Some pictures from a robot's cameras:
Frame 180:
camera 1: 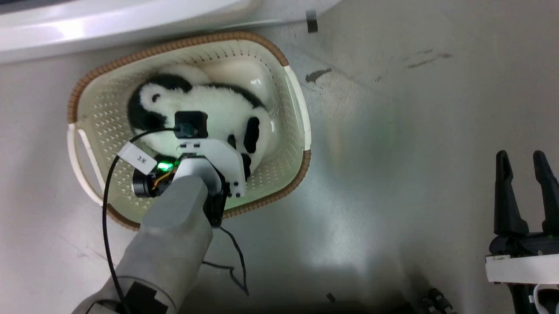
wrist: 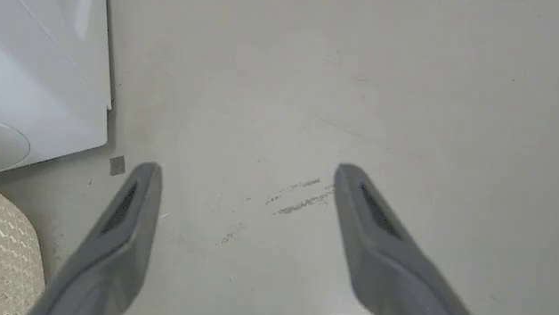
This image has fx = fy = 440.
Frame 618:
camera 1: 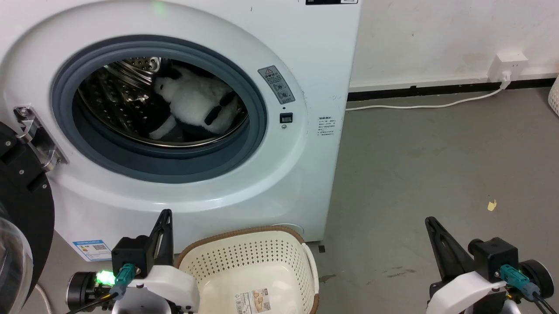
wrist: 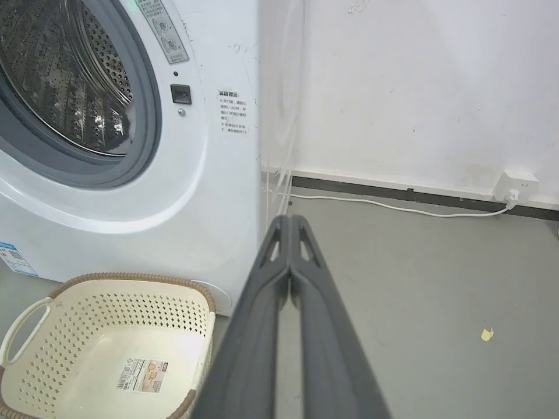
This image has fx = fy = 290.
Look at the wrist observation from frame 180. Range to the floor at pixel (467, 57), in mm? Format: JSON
{"result_mm": 455}

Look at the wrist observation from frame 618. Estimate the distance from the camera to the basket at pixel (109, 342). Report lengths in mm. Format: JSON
{"result_mm": 567}

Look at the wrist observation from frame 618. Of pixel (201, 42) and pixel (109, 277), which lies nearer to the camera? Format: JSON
{"result": "pixel (201, 42)"}

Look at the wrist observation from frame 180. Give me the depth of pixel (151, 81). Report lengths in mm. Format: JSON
{"result_mm": 480}

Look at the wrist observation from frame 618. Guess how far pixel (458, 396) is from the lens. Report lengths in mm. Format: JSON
{"result_mm": 524}

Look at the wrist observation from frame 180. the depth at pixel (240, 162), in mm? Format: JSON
{"result_mm": 429}

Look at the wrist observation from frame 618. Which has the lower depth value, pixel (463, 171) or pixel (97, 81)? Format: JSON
{"result": "pixel (97, 81)"}

